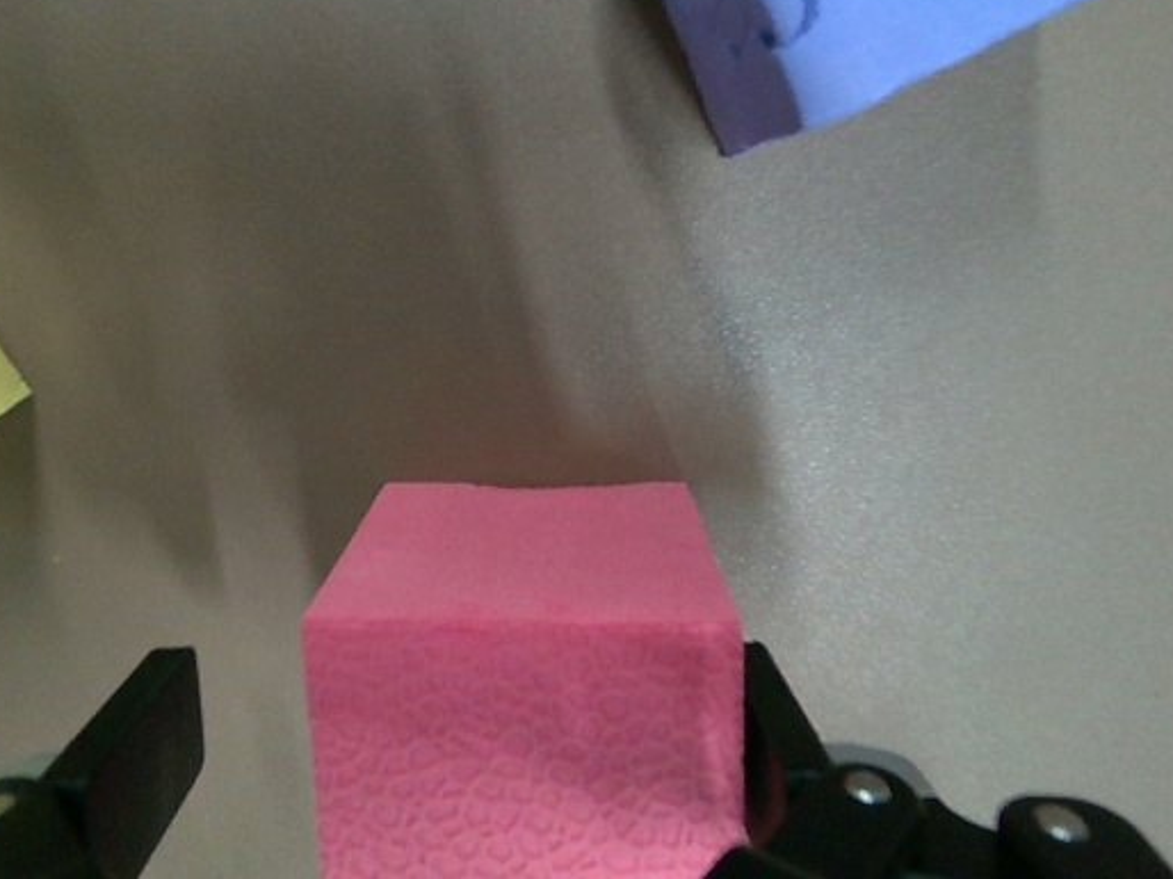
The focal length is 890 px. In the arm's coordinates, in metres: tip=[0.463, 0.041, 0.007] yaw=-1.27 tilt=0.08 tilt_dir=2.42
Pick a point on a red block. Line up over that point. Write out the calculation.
Red block: pixel (528, 676)
Where the gripper would land: (463, 656)
Gap right in the picture ≈ 0.014 m
Gap up in the picture ≈ 0.021 m (measured parallel to the ground, though from here the point appears below the landing spot)
Picture right, in the arm's axes = (cos(yaw), sin(yaw)) = (cos(-1.27), sin(-1.27)) = (0.296, -0.955)
Picture up, in the arm's axes = (-sin(yaw), cos(yaw)) = (0.955, 0.296)
Move = gap right · picture right + gap up · picture up = 0.014 · (0.296, -0.955) + 0.021 · (0.955, 0.296) = (0.024, -0.007) m
New position = tip + move = (0.463, 0.041) + (0.024, -0.007) = (0.487, 0.034) m
Distance to move = √(0.024² + (-0.007)²) = 0.025 m
Already lined up (within 0.02 m)? 0.025 ≥ 0.02, so no
